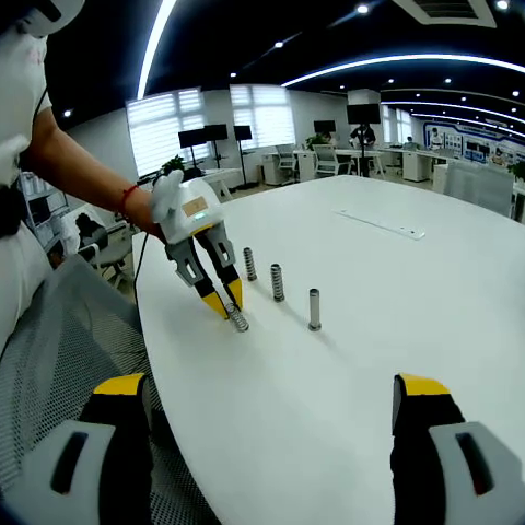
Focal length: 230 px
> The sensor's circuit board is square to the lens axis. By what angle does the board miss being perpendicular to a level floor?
29 deg.
